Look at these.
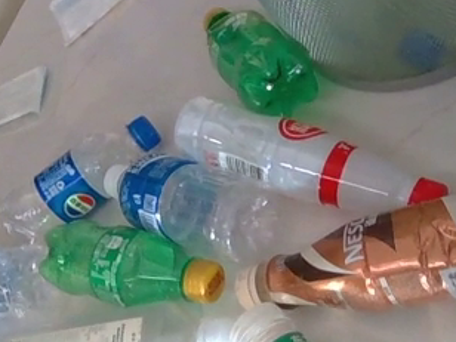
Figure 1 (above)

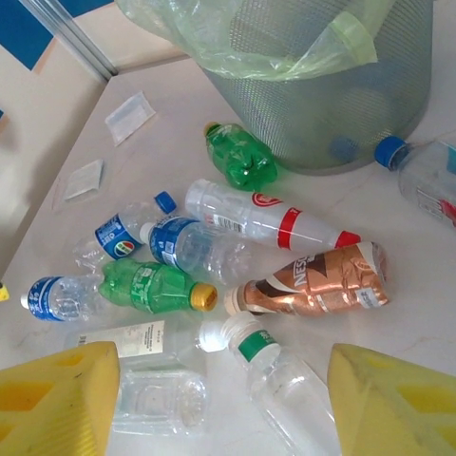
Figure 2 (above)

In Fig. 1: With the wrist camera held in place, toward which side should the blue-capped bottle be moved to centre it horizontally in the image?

Right.

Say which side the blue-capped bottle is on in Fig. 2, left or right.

Left.

